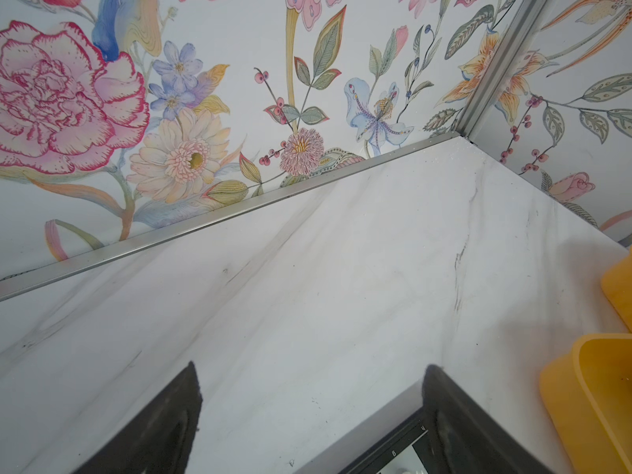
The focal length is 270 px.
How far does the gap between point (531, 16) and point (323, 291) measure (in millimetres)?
630

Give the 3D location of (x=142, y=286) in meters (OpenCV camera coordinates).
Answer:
(-0.209, 0.056, 0.318)

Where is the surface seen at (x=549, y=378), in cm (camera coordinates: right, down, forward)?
(24.2, 13.7, 28.3)

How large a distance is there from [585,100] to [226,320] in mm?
713

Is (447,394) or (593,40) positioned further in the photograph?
(593,40)

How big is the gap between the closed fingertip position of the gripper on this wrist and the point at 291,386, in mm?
205

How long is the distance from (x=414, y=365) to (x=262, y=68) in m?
0.384

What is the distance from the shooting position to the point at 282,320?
0.315 m

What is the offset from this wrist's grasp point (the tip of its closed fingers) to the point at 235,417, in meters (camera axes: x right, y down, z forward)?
(-0.074, 0.110, 0.159)

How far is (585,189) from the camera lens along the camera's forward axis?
542mm

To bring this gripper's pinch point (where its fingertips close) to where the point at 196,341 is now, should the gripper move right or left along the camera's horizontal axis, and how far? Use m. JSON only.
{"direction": "left", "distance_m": 0.128}

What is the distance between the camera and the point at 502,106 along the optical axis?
0.610 meters

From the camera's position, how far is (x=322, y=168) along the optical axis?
0.516 meters

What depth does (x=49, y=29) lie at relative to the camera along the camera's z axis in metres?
0.218

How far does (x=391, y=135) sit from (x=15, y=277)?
64.3 cm

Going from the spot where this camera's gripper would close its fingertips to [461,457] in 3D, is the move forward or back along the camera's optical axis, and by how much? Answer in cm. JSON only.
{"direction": "back", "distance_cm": 1.8}

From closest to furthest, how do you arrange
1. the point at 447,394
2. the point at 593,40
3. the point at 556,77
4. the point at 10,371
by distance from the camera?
the point at 447,394 < the point at 10,371 < the point at 593,40 < the point at 556,77

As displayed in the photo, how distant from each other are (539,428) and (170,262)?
447mm

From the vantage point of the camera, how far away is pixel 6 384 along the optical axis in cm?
24.6

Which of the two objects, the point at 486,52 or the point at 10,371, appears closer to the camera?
the point at 10,371

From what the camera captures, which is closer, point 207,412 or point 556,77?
point 207,412

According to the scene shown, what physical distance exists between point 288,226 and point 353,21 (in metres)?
0.285

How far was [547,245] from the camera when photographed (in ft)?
1.450

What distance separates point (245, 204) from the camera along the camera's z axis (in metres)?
0.438

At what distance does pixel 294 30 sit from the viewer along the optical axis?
331 mm

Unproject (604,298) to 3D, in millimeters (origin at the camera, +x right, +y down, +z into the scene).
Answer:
(416, 83, 393)

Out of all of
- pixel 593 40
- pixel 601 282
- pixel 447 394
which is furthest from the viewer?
pixel 593 40
